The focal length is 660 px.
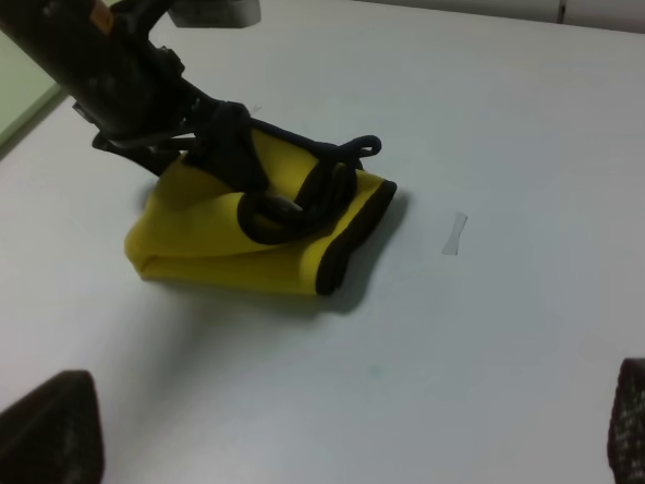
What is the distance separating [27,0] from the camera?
0.298 m

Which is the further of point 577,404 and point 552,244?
point 552,244

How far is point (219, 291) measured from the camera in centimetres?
46.2

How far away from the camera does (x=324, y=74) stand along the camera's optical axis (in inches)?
24.24

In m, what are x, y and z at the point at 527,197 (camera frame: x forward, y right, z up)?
(0.485, 0.150, 0.032)

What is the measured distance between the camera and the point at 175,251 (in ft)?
1.502

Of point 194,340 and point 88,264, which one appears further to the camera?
point 88,264

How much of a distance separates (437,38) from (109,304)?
38.6 cm

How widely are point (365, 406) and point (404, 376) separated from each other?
0.030 meters

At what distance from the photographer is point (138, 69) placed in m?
0.349

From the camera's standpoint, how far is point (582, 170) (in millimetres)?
497

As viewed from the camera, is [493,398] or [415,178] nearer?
[493,398]

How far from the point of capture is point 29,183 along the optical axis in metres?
0.561

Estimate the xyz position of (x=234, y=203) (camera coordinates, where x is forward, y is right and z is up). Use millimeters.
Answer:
(418, -55, 24)

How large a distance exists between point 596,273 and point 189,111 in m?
0.277

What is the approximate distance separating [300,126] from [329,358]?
23.2 centimetres

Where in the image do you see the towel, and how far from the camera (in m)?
(234,244), 0.433 m

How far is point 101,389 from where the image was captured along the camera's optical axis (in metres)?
0.422
